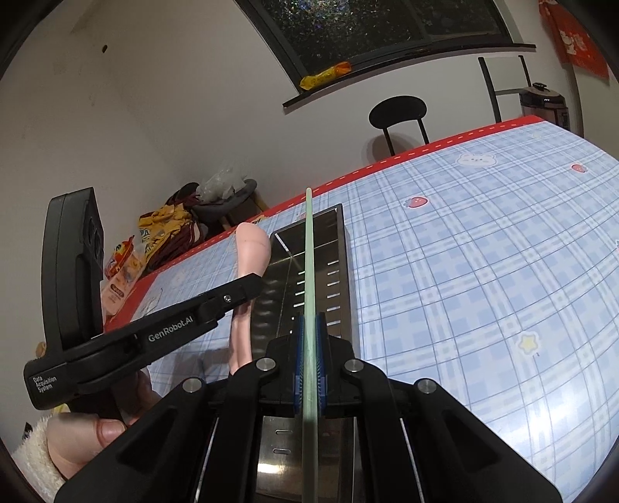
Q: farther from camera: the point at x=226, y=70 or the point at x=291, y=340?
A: The point at x=226, y=70 is more distant.
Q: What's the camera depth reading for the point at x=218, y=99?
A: Roughly 92.5 centimetres from the viewpoint.
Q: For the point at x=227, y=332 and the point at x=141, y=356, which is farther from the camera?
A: The point at x=227, y=332.
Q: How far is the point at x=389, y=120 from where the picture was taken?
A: Roughly 79.9 centimetres.
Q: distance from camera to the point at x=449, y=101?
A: I'd say 81.9 centimetres.
